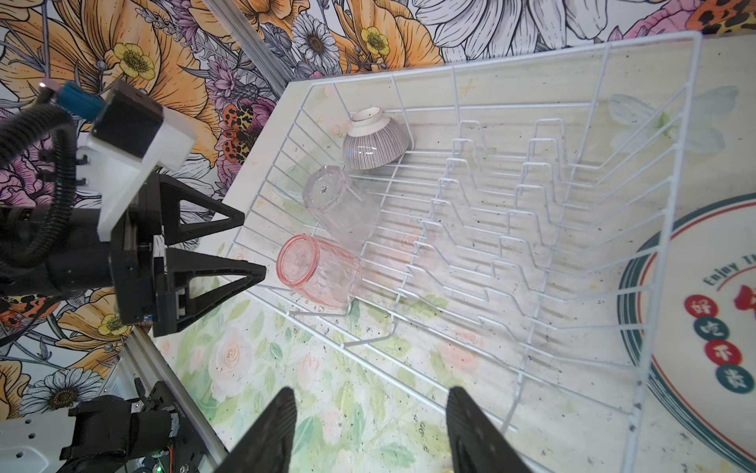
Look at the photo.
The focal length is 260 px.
(1) As seen in the frame, should the pink tumbler be carried up or down to reach the ribbed grey bowl located at (x=368, y=151)?
A) up
B) down
Solution: A
(2) Does the pink tumbler sit right of your fingertips?
A) Yes
B) No
Solution: B
